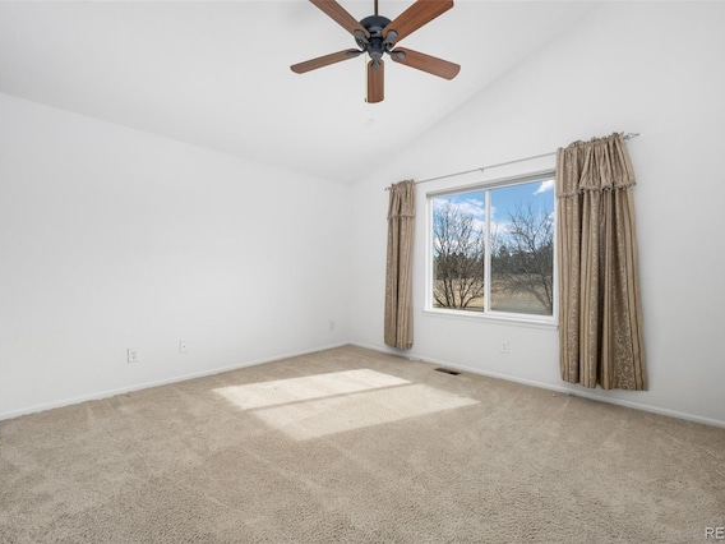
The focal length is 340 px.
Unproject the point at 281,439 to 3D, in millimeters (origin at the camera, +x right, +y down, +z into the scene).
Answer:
(-531, 1117, 2309)

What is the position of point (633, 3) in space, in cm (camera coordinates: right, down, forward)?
(223, -220, 270)

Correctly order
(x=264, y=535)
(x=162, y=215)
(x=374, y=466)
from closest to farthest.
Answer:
(x=264, y=535) < (x=374, y=466) < (x=162, y=215)

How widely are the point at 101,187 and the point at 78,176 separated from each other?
0.53 ft

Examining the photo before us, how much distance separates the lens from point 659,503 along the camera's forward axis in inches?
62.8

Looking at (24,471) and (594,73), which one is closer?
(24,471)

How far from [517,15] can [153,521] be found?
4188 mm

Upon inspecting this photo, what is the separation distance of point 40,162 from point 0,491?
2.31 metres

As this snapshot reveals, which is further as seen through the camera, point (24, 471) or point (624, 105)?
point (624, 105)

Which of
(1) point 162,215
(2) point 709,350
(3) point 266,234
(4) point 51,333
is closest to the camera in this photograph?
(2) point 709,350

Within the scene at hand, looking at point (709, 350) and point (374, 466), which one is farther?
point (709, 350)

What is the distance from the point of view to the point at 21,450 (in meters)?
2.21

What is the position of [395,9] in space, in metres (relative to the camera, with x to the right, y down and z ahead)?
(0.25, -1.97, 2.57)

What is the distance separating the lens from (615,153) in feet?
8.93

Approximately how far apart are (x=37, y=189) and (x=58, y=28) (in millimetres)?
1205

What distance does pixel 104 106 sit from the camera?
2952 mm

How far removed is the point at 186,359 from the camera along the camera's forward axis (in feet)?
11.8

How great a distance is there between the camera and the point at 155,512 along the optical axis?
1634 mm

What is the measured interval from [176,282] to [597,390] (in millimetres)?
4062

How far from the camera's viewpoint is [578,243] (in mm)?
2915

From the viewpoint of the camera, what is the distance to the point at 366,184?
16.3 ft

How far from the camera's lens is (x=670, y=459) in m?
1.97

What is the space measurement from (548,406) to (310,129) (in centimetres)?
353
